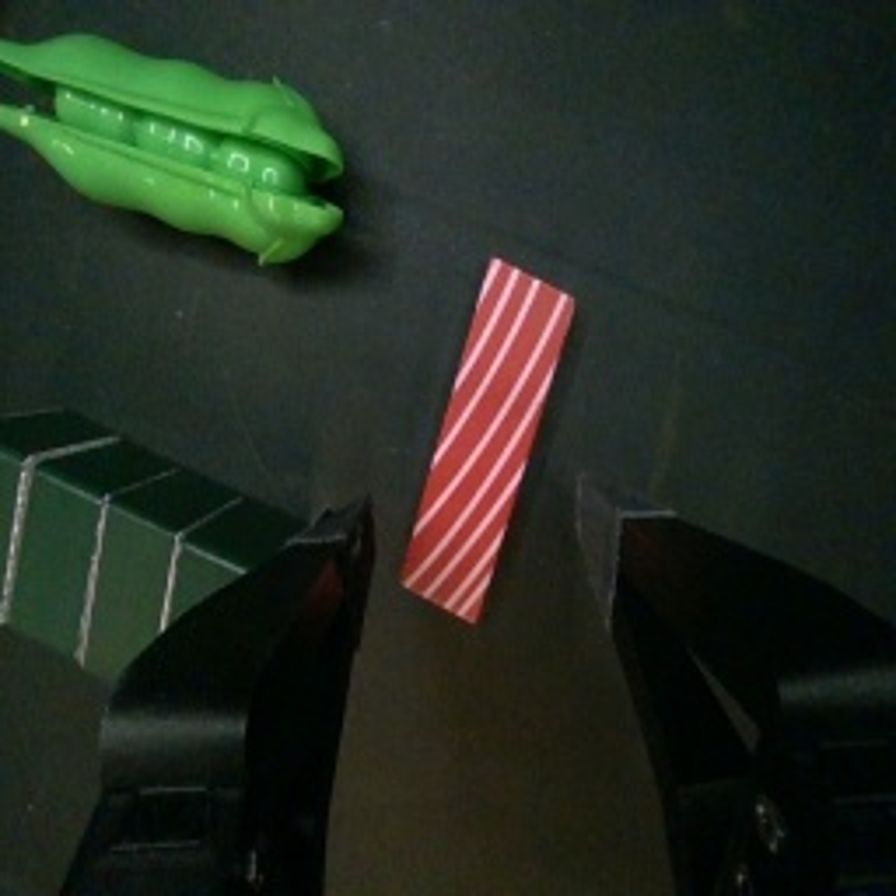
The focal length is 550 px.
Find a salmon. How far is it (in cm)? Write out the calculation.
Position in the image: (488, 435)
Edges: (441, 427), (531, 455)
Apparent size = √((531 - 441)² + (455 - 427)²) = 94 px
True size ≈ 2.4 cm
Depth = focal length × true size / apparent size = 550 × 2.4 / 94 = 14.0 cm
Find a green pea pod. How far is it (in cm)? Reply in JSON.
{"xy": [197, 148], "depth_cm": 12.9}
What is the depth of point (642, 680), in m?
0.112
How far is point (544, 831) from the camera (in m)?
0.157
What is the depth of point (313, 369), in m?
0.155
